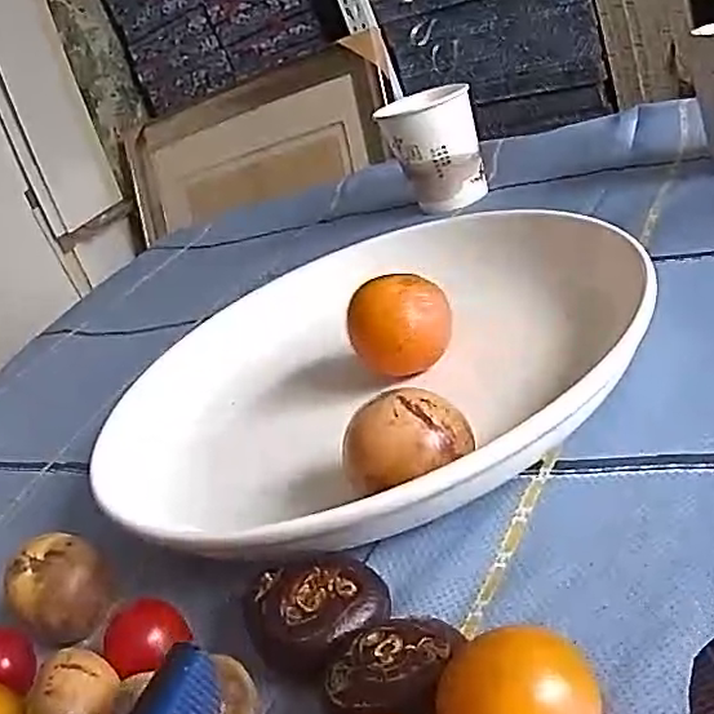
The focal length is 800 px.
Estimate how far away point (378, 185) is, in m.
0.662
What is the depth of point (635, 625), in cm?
21.3
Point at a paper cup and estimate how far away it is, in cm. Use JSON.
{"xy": [435, 145], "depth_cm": 53.7}
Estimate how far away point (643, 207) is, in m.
0.458
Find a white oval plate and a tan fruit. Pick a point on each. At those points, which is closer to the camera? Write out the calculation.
White oval plate: at (222, 431), depth ~ 37.1 cm
Tan fruit: at (407, 442), depth ~ 25.3 cm
Comparison: 25.3 < 37.1
Closer: tan fruit
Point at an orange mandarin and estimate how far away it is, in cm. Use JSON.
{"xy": [397, 323], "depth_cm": 33.9}
